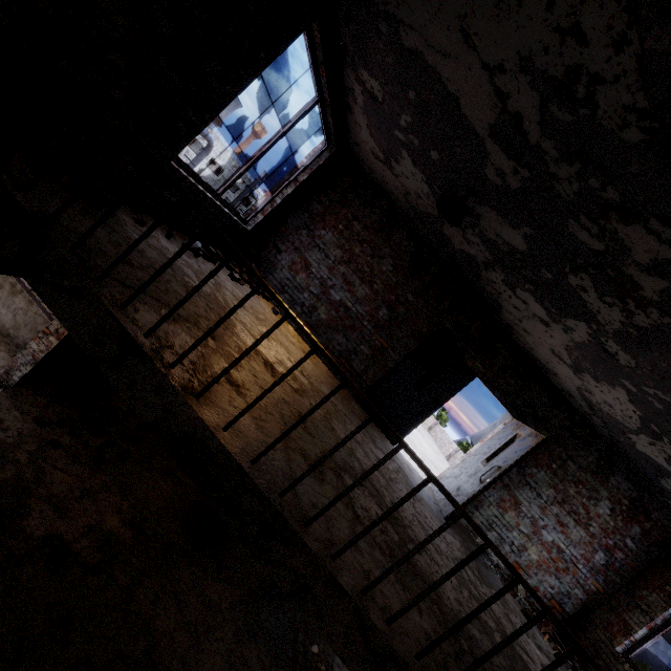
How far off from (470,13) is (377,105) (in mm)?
2172

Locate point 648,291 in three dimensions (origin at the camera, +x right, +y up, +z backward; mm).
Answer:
(2791, 388, -2992)

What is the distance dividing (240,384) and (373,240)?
4928 millimetres

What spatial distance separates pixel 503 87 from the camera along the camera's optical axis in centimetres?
270

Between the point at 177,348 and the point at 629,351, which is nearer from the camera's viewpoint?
the point at 177,348

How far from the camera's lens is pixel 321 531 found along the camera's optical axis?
220 centimetres

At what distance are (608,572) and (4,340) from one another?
11.9 metres

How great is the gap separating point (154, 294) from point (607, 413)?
22.4 feet

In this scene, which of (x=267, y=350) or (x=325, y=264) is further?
(x=325, y=264)

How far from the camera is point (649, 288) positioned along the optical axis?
9.70 feet

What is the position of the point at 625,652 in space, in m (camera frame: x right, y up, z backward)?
(5.09, -5.57, -5.89)

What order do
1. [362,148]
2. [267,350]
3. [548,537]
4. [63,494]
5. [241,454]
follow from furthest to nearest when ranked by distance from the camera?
[548,537] → [362,148] → [63,494] → [267,350] → [241,454]

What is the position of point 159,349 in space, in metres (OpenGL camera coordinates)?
(-1.14, -0.09, -2.18)

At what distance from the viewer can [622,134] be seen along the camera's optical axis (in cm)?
221

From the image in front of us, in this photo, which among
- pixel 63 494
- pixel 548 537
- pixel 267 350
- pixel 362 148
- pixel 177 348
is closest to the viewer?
pixel 177 348

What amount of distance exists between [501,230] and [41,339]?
666cm

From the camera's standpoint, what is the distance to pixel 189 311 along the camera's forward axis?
305 centimetres

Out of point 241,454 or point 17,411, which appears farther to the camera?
point 17,411

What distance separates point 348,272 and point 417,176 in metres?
2.37

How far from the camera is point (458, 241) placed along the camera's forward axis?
5500 millimetres

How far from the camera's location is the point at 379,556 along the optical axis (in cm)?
263

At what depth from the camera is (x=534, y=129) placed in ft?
9.01

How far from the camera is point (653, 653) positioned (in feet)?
233
